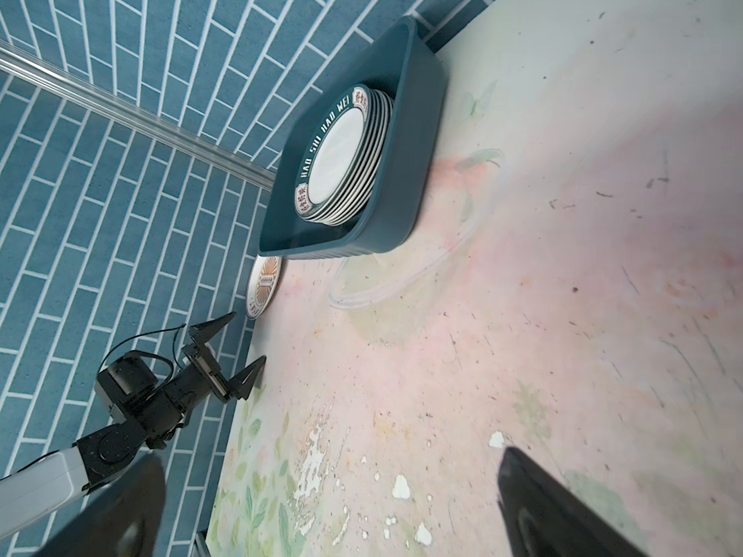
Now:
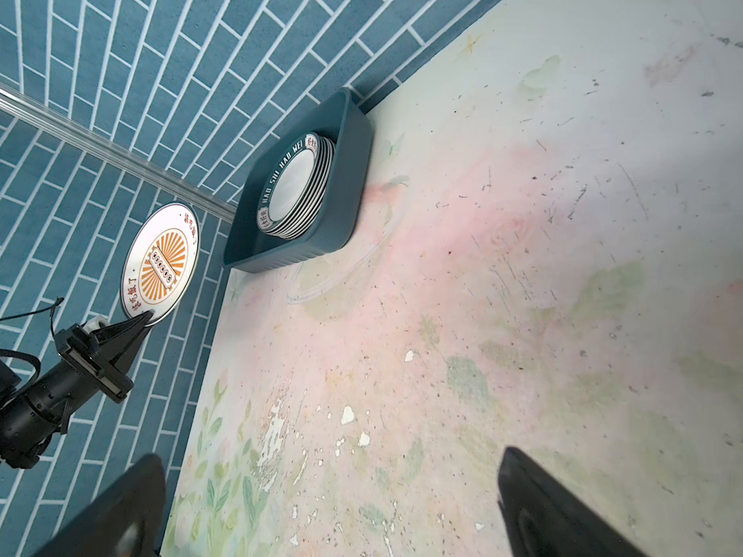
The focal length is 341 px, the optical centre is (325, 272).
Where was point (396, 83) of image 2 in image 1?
[484, 2]
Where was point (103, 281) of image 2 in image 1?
[139, 264]
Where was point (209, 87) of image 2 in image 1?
[233, 32]
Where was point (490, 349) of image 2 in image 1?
[659, 490]
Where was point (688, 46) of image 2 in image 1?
out of view
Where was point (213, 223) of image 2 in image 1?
[253, 194]
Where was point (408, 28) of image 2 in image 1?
out of view
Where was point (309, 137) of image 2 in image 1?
[357, 91]
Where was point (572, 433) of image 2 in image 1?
out of view
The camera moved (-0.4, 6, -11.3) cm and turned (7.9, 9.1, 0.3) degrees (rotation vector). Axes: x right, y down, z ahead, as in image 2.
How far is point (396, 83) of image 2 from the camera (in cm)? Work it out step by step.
In image 1: (484, 2)
Lens distortion: small, but non-square pixels can throw off triangulation
Depth by eye ≈ 56.2 cm
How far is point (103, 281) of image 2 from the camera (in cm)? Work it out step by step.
In image 1: (139, 264)
Lens distortion: small
With the camera's turn undone = (139, 264) rotated by (-7.9, -9.1, -0.3) degrees = (60, 314)
Disparity in x = 60 - 103 = -43 px
Pixels from centre = 60 - 325 = -265 px
Depth = (focal length × move right - pixels from centre × move ahead) / disparity = (341 × (-0.4) - (-265) × (-11.3)) / (-43) = (-136.4 - 2994.5) / (-43) = -3130.9 / (-43) = 72.8 cm
